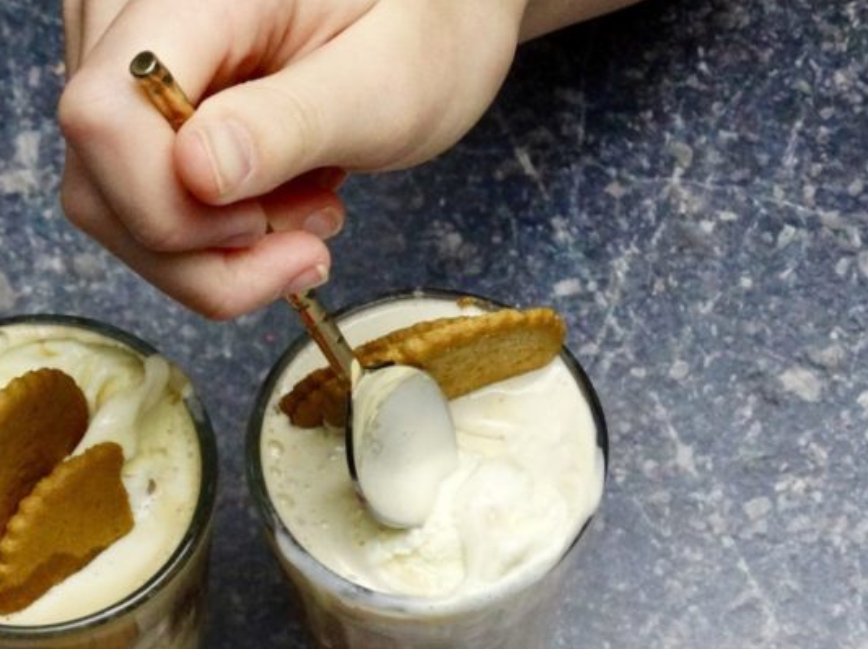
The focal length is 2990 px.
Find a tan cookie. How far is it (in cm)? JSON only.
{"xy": [440, 358], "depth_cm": 66.3}
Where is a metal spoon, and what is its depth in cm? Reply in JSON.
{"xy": [380, 396], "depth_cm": 65.5}
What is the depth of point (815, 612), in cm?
76.7
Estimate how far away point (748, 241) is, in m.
0.80
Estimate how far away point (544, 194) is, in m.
0.81
